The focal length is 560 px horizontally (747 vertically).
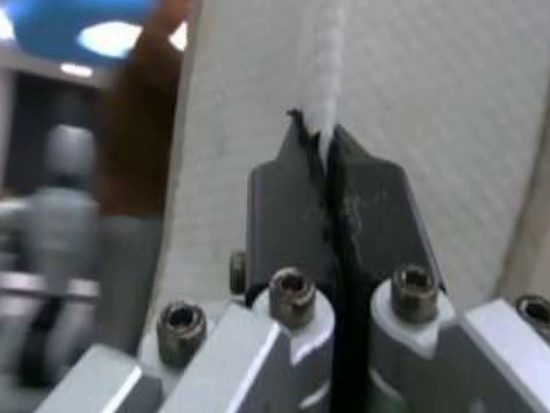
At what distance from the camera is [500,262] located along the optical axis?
0.143 metres

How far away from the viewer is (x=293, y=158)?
12.3 cm

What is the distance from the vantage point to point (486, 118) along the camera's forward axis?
0.467ft

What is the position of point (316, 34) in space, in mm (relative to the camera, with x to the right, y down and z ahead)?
(11, -33, 138)

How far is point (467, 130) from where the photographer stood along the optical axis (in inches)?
5.61

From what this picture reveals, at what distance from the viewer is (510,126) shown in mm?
142

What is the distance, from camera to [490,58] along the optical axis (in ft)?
0.467

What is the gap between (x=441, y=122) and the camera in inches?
5.62

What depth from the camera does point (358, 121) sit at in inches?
5.51

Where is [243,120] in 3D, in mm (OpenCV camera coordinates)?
(-9, -19, 158)

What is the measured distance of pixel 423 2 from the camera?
0.143m

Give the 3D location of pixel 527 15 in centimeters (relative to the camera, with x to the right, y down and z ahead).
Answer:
(6.6, -3.7, 14.2)
